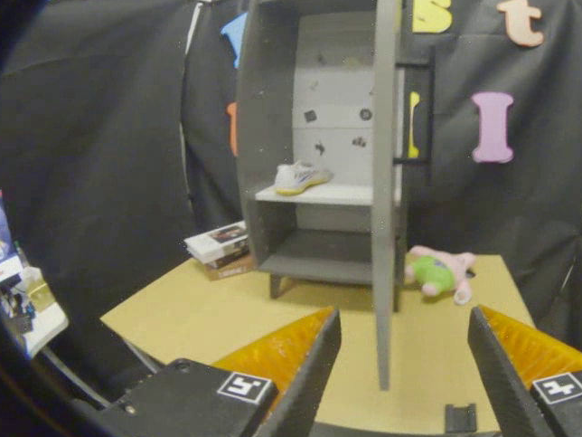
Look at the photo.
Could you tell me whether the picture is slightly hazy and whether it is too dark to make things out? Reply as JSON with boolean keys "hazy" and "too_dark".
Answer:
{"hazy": true, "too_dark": false}
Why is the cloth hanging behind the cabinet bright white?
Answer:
It isn't white; it's black.
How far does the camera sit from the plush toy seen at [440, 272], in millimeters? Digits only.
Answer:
710
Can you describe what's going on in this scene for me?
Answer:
A grey cabinet with its door open stands on a light wooden tabletop, with a shoe on one of its shelves. A pink and green stuffed toy lies to its right and some boxes sit to its left, in front of dark cloth decorated with colourful letters. Two orange gripper fingers reach in from the bottom of the view.
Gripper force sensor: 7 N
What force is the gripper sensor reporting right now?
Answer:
7 N
